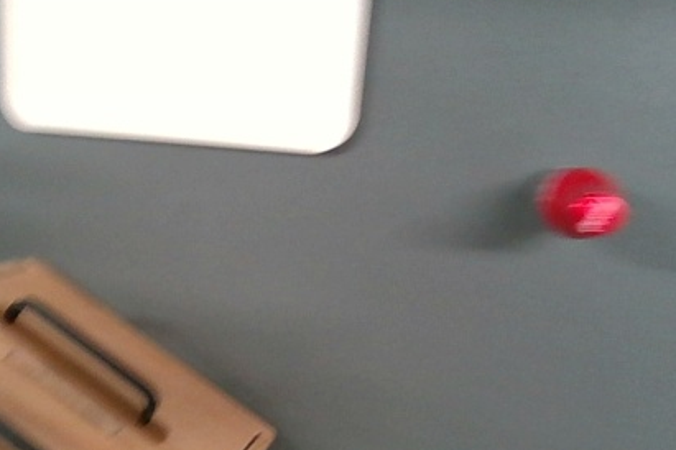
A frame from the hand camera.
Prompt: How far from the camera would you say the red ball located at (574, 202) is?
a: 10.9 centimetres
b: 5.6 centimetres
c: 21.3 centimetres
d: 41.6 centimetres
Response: d

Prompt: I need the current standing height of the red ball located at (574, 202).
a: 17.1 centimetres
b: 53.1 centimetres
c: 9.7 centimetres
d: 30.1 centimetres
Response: a

